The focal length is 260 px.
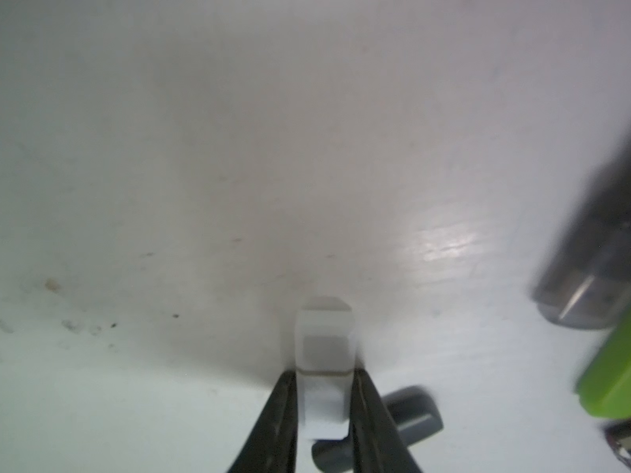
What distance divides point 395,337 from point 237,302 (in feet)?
0.17

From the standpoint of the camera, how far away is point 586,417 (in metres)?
0.10

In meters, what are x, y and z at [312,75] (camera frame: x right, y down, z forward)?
(0.000, -0.030, 0.053)

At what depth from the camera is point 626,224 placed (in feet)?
0.18

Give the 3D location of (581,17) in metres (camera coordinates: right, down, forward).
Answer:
(0.048, -0.037, 0.045)

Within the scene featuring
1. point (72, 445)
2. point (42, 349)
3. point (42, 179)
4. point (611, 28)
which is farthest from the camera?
point (72, 445)

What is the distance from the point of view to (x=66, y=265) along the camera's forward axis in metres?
0.08

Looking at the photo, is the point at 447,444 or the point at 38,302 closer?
the point at 38,302

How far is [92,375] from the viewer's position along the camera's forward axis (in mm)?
100

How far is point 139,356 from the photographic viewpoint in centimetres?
9.5

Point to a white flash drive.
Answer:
(325,339)

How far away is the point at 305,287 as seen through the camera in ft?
0.26

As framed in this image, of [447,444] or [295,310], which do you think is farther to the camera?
[447,444]

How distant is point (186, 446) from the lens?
0.12 metres

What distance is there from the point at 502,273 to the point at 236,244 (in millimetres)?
73

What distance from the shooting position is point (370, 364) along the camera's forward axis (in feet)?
0.30

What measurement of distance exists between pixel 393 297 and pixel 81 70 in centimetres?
8.9

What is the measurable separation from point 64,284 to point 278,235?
0.217ft
